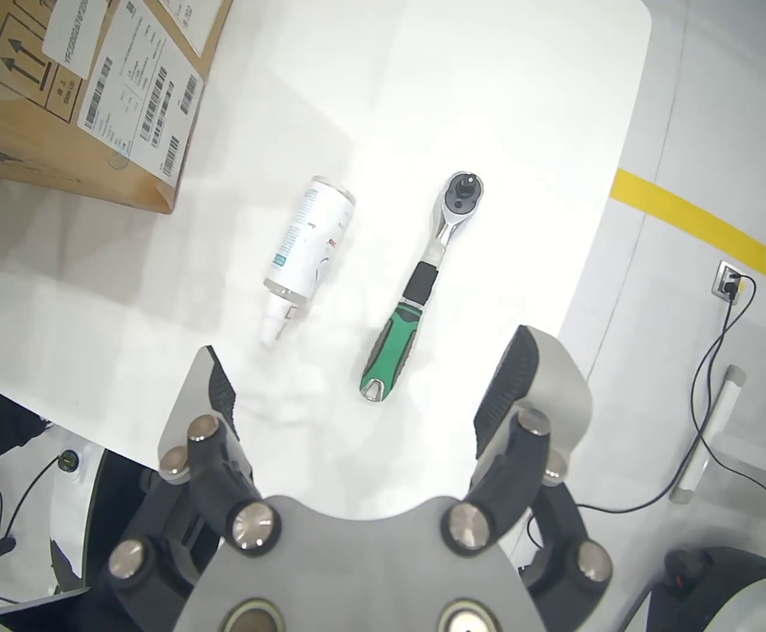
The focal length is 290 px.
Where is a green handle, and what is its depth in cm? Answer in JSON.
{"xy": [392, 348], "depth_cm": 23.0}
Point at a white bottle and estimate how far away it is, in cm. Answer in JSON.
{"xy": [299, 266], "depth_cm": 21.9}
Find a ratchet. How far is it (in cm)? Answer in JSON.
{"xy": [458, 198], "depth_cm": 22.6}
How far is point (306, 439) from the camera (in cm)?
25.7
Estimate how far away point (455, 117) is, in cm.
24.5
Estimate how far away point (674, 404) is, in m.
0.918
